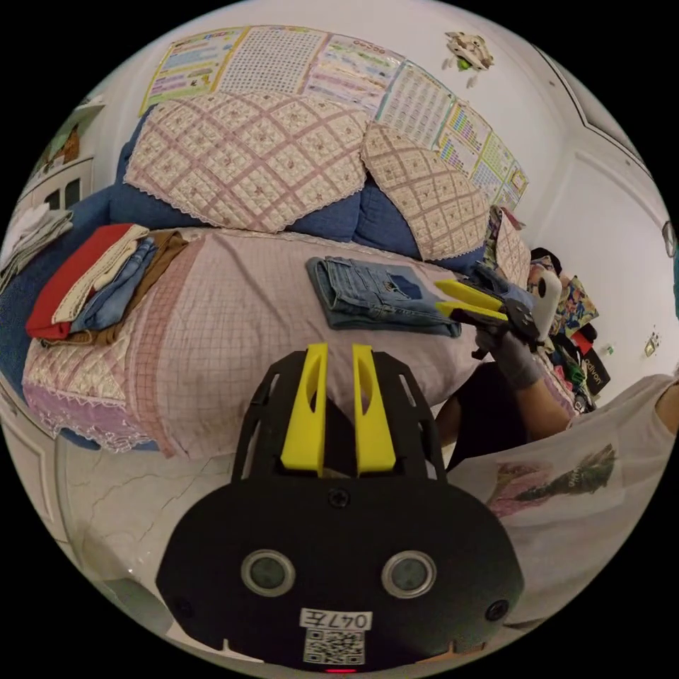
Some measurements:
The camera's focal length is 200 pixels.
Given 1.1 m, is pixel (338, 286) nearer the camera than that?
Yes.
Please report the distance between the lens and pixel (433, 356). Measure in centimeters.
64.1
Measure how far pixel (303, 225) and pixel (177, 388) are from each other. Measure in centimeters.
91.1
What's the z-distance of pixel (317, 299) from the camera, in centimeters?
59.7
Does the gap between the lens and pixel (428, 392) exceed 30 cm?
Yes.
